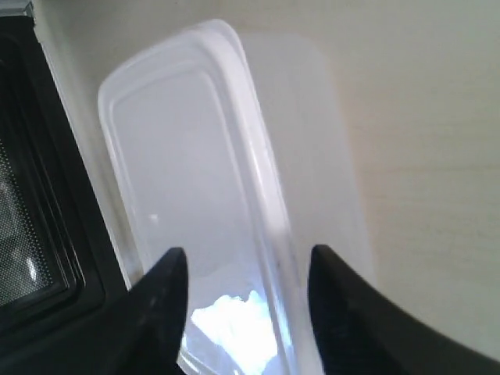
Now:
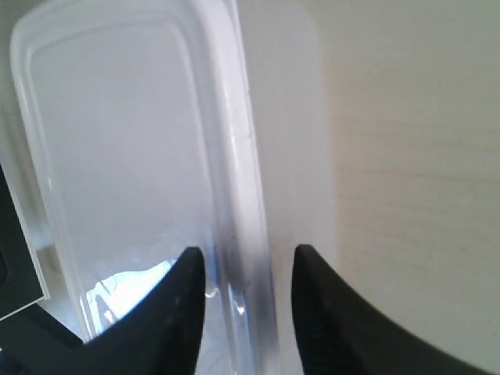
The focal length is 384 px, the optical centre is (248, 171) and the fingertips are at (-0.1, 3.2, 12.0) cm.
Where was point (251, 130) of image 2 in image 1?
[267, 142]
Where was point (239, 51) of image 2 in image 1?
[249, 83]
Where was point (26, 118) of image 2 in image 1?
[114, 160]
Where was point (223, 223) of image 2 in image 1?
[259, 233]
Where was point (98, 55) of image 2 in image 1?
[156, 101]
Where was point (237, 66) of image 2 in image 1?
[248, 94]
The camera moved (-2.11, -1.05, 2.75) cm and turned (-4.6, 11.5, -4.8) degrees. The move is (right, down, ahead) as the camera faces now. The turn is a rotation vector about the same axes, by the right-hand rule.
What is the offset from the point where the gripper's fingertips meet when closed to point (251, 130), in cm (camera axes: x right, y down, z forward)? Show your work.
Same point in image 1: (267, 142)
Lens distortion: small
Corrected for the turn = (267, 142) rotated by (4.6, -11.5, 4.8) degrees = (193, 109)
Parallax in x = 193 - 251 = -58 px
Pixels from centre = 193 - 248 = -55 px
Depth = (focal length * move right - pixels from centre * move ahead) / parallax = (384 * (-2.11) - (-55) * 2.75) / (-58) = (-810.24 - (-151.25)) / (-58) = -658.99 / (-58) = 11.4 cm
Right of the camera = (x - centre x) * depth / focal length = (251 - 248) * 11.4 / 384 = 0.1 cm
Down from the camera = (y - centre y) * depth / focal length = (130 - 171) * 11.4 / 384 = -1.2 cm
Offset = (right, down, depth) - fingertips = (0.1, -1.2, 11.4) - (-0.1, 3.2, 12.0) = (0.2, -4.4, -0.6) cm
Would the fingertips close on that exact spot? no
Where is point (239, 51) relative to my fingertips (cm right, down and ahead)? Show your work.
Same point in image 1: (249, 83)
Lens distortion: small
Corrected for the turn = (249, 83) rotated by (4.6, -11.5, 4.8) degrees = (179, 45)
Parallax in x = 179 - 239 = -60 px
Pixels from centre = 179 - 248 = -69 px
Depth = (focal length * move right - pixels from centre * move ahead) / parallax = (384 * (-2.11) - (-69) * 2.75) / (-60) = (-810.24 - (-189.75)) / (-60) = -620.49 / (-60) = 10.3 cm
Right of the camera = (x - centre x) * depth / focal length = (239 - 248) * 10.3 / 384 = -0.2 cm
Down from the camera = (y - centre y) * depth / focal length = (51 - 171) * 10.3 / 384 = -3.2 cm
Offset = (right, down, depth) - fingertips = (-0.2, -3.2, 10.3) - (-0.1, 3.2, 12.0) = (-0.1, -6.4, -1.7) cm
Would the fingertips close on that exact spot? no
